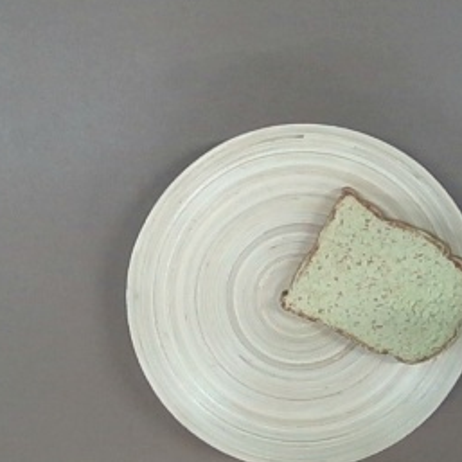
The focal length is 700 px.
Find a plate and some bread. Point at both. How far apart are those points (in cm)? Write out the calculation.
Plate: pixel (272, 387), depth ≈ 63.9 cm
Bread: pixel (383, 283), depth ≈ 59.4 cm
Difference across the image ≈ 13.2 cm
Depth difference = 63.9 - 59.4 = 4.5 cm
Total distance = √(difference across the image² + depth difference²) = √(13.2² + 4.5²) = 13.9 cm
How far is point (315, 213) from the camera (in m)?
0.608
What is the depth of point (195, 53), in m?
0.602
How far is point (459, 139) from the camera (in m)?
0.613
